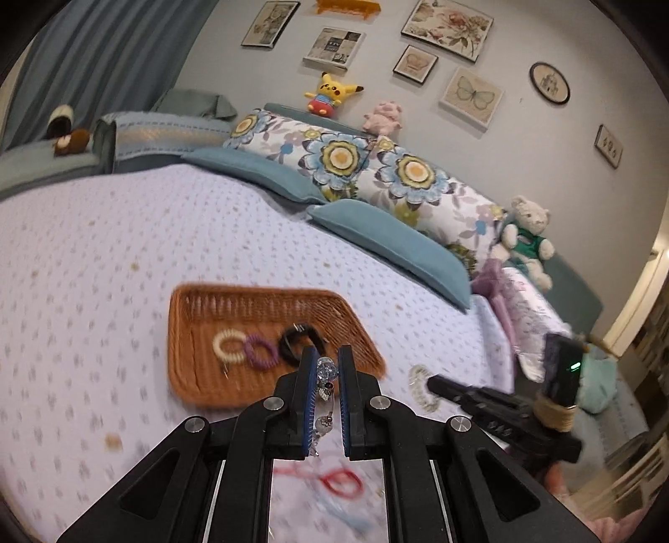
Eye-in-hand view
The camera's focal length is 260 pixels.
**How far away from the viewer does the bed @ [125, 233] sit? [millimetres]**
From the viewpoint of this photo, the bed @ [125, 233] is 436 mm away.

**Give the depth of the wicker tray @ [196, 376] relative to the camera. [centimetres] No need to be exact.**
The range from the camera to the wicker tray @ [196, 376] is 28 cm.

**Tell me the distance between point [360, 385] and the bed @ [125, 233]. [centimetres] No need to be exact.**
The actual distance between point [360, 385] and the bed @ [125, 233] is close to 60 cm.

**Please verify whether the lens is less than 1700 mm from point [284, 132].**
yes

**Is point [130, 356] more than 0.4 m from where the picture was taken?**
no

